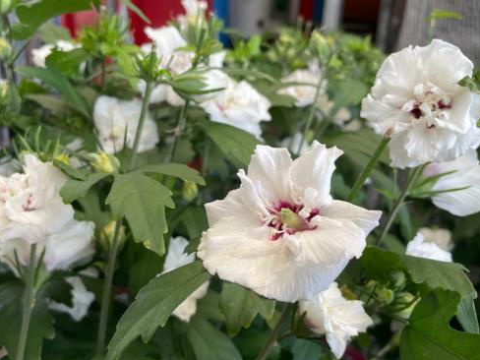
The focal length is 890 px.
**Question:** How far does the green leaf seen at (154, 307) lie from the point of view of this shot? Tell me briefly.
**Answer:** That's 43 centimetres.

